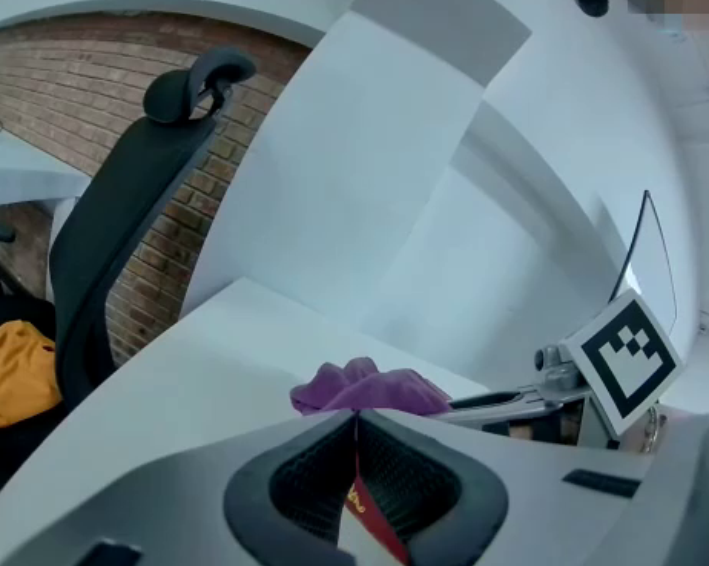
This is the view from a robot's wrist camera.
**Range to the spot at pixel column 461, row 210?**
27.6 in

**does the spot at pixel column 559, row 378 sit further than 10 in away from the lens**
No

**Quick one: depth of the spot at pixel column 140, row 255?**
24.0 in

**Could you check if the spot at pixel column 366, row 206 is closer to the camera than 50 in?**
Yes

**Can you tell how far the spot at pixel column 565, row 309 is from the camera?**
33.4 in

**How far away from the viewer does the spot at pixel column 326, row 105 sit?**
17.1 in

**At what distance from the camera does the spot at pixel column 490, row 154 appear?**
26.5 in

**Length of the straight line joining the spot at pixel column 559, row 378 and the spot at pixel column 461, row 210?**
26.9 in

